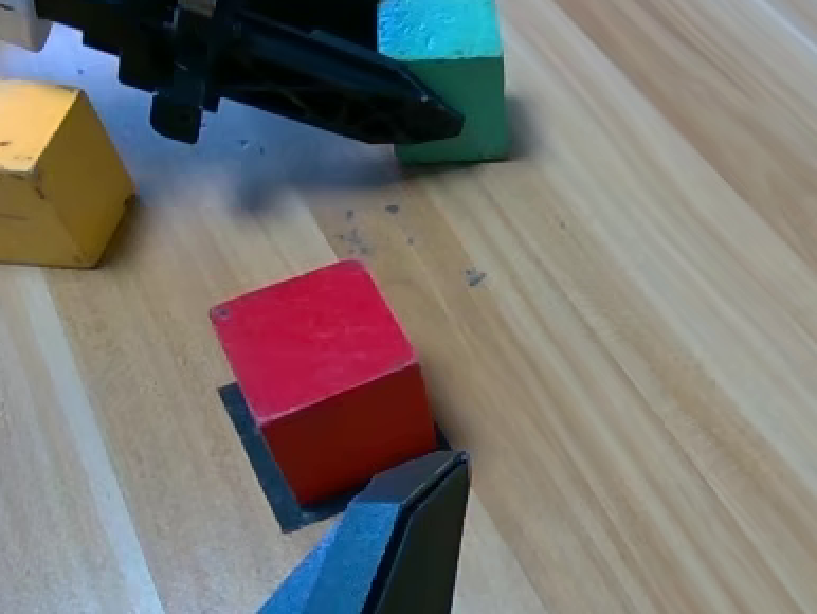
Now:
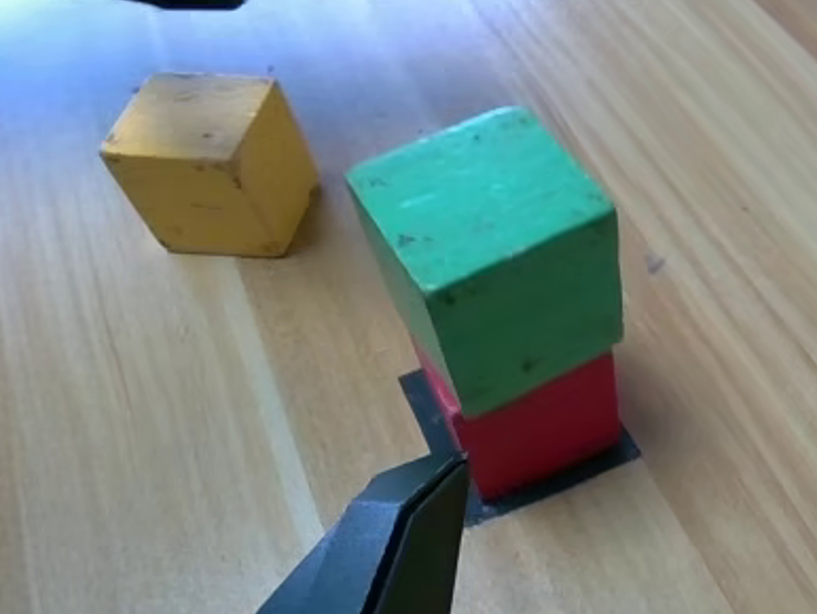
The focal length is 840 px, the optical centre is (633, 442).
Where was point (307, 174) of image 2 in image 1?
[121, 185]
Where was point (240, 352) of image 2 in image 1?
[47, 365]
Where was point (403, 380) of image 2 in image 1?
[222, 391]
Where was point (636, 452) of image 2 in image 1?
hidden
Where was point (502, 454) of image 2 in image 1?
[317, 462]
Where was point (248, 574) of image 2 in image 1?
[56, 588]
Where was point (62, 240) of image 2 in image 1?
out of view
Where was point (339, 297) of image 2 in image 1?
[156, 309]
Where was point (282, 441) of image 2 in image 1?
[94, 454]
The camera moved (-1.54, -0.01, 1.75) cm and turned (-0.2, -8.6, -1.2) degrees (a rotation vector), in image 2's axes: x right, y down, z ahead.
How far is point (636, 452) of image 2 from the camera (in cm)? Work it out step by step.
Match in image 1: hidden, so can't triangulate
Depth ~ 22.0 cm
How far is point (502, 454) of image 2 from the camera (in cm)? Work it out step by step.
Match in image 1: (317, 462)
Lens distortion: small
Corrected for the turn = (317, 462) rotated by (0.2, 8.6, 1.2) degrees = (454, 453)
Disparity in x = 454 - 502 = -48 px
Pixels from centre = 454 - 633 = -179 px
Depth = (focal length * move right - pixels from centre * move ahead) / disparity = (840 * (-1.54) - (-179) * 1.75) / (-48) = (-1293.6 - (-313.25)) / (-48) = -980.35 / (-48) = 20.4 cm
